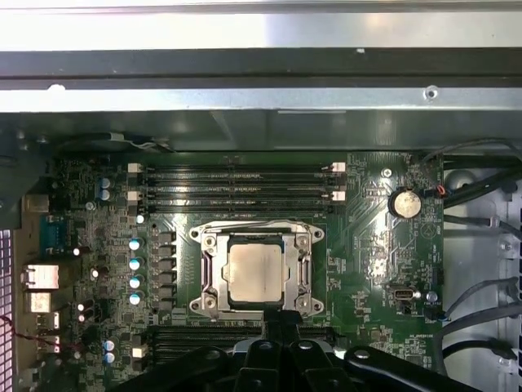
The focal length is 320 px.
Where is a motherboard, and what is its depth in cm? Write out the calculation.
Location: (169, 249)
Edge pixels: (26, 273), (441, 268)
Span in pixels = sqrt((441 - 26)**2 + (273 - 268)**2) = 415 px
Physical span ~ 30.6 cm
Distance from the camera = focal length * physical span / span in pixels = 320 * 30.6 / 415 = 23.6 cm
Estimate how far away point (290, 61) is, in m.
0.099
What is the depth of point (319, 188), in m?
0.247
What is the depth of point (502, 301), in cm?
26.2
